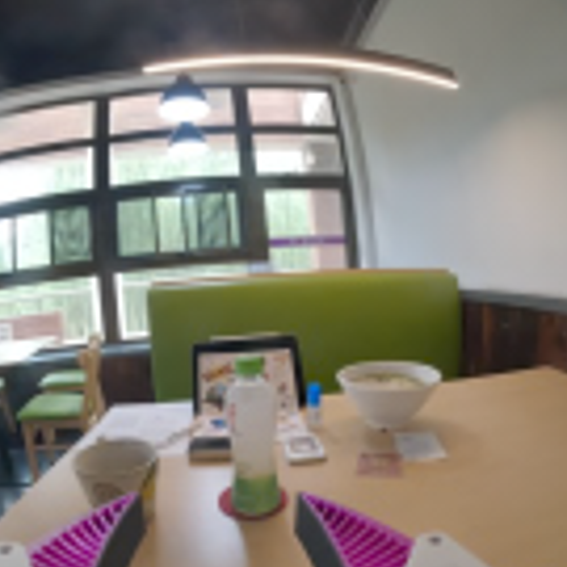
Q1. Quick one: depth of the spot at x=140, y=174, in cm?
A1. 345.5

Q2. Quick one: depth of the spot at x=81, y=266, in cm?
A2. 328.2

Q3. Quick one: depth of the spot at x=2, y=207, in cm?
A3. 302.8

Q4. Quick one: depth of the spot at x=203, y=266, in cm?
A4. 357.0

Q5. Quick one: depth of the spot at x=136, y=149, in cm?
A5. 344.6

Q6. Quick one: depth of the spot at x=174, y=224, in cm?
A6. 352.7

